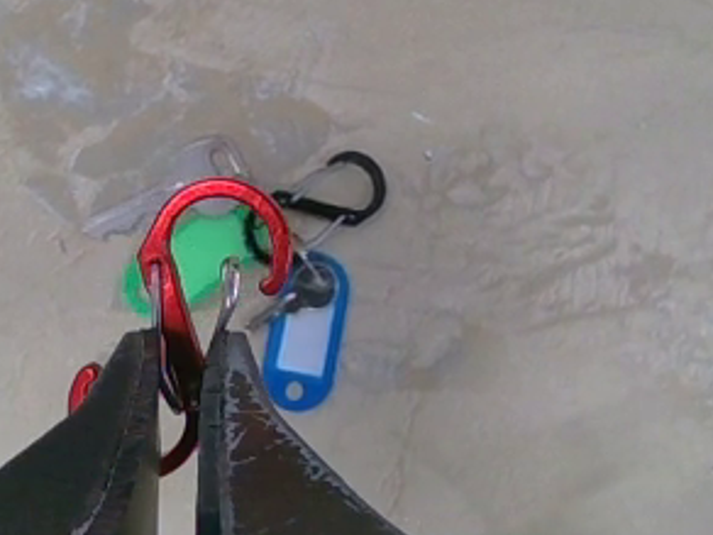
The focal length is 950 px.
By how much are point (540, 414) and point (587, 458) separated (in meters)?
0.02

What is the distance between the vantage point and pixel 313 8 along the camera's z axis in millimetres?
310

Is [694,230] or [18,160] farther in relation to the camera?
[694,230]

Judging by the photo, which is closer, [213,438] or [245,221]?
[213,438]

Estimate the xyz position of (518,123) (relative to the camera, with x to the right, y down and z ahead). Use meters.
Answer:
(0.054, -0.049, 0.328)

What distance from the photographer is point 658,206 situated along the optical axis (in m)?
0.34

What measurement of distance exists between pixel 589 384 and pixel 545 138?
0.272ft

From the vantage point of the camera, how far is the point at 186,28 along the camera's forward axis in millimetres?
295

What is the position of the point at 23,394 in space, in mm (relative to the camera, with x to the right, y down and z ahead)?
(-97, 37, 269)

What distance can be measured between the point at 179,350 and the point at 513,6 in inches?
9.35

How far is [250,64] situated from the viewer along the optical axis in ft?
0.99

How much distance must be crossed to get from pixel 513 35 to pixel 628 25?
0.04 m

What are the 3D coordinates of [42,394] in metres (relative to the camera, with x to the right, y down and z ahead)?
(-0.091, 0.037, 0.271)

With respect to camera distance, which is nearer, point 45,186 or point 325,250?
point 45,186

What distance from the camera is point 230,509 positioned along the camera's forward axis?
3.14 inches

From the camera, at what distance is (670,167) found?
344 mm

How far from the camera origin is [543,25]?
1.099 ft

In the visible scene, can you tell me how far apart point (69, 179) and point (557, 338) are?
0.17m

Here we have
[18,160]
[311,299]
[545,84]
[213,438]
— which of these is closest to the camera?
[213,438]

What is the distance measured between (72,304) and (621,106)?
19.9 centimetres

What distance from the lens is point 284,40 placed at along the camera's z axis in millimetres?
305

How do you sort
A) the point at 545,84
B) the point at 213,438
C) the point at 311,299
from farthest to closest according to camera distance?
the point at 545,84
the point at 311,299
the point at 213,438

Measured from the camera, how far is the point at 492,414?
31.3 centimetres
